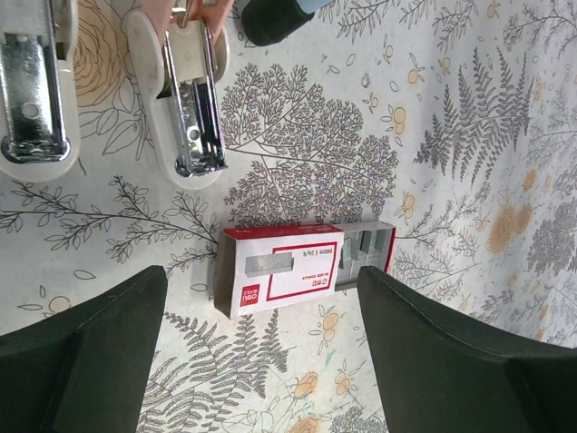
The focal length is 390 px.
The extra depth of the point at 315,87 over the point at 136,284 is 8 centimetres.
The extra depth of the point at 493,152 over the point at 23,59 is 22 centimetres.
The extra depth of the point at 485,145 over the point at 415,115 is 6 centimetres.
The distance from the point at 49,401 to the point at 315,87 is 17 centimetres.
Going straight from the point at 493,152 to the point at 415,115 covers 11 centimetres.
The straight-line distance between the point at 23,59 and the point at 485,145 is 31 centimetres.
